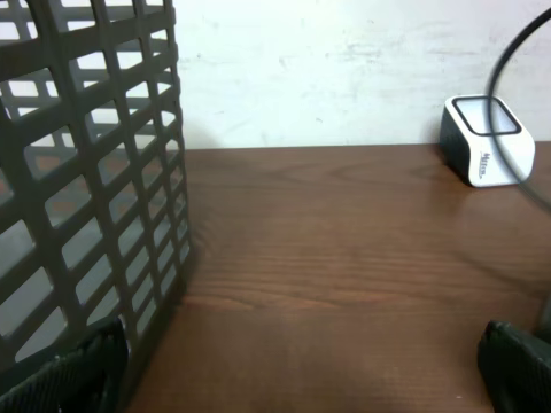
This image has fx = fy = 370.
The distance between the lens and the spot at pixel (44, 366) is seven centimetres.
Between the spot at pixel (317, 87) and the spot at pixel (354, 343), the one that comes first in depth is the spot at pixel (354, 343).
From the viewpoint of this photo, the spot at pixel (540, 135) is fifty-seven centimetres away.
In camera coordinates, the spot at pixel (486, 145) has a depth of forty-four centimetres.
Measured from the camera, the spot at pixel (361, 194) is forty-seven centimetres away.
